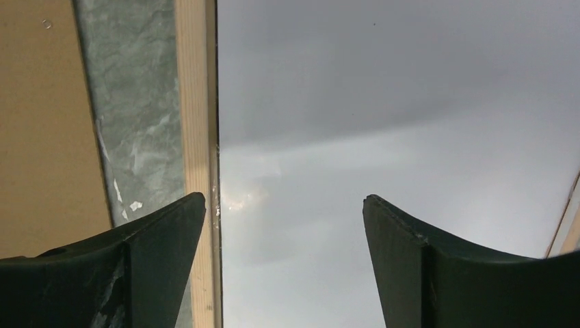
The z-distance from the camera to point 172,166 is 20.2 cm.
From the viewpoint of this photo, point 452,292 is 6.6 cm away.
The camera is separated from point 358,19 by 19.2 cm.
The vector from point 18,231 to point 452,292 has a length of 25.7 cm.
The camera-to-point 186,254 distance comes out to 12.5 cm.
